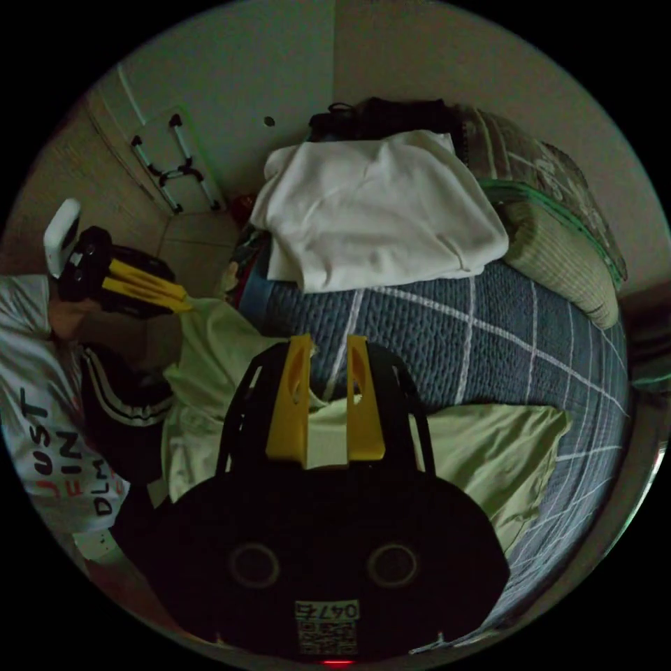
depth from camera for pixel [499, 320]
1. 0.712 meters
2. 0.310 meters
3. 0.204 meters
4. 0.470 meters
2

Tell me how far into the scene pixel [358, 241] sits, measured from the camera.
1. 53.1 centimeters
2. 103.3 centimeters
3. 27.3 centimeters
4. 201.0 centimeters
3

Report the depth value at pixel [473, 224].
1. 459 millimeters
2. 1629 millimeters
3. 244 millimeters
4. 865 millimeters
3

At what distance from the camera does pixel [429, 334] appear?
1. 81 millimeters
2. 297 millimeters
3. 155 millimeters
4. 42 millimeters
2

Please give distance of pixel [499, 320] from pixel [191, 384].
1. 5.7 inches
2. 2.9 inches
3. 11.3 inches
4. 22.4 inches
4

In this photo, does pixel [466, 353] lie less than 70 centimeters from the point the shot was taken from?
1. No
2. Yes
2

